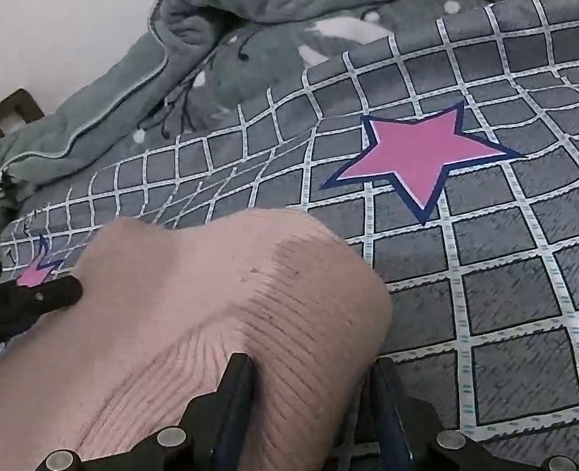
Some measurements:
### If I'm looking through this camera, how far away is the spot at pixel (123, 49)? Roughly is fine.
82 cm

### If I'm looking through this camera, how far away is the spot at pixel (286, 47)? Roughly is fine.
34 cm

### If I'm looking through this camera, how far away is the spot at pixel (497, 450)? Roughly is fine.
9 cm

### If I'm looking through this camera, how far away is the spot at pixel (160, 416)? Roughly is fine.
11 cm

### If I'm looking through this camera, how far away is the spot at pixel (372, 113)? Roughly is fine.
30 cm

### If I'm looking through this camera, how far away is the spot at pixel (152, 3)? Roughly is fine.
72 cm

